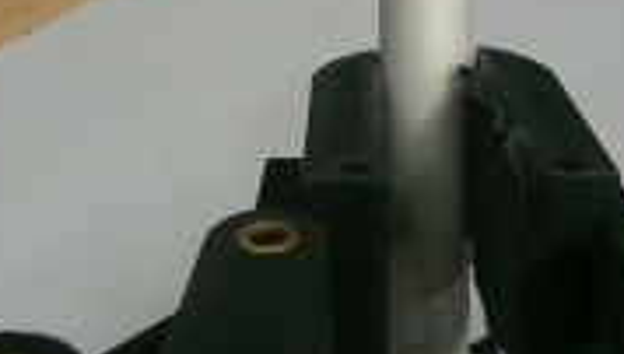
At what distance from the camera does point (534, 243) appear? roughly 71 mm
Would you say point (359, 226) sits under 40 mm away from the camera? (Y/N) N
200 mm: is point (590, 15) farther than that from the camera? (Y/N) Y
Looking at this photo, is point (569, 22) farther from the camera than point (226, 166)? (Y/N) Y
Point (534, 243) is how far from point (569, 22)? roughly 363 mm
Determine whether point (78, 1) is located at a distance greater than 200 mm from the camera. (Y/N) Y
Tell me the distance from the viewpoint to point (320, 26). roughly 388 mm
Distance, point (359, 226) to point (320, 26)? roughly 328 mm
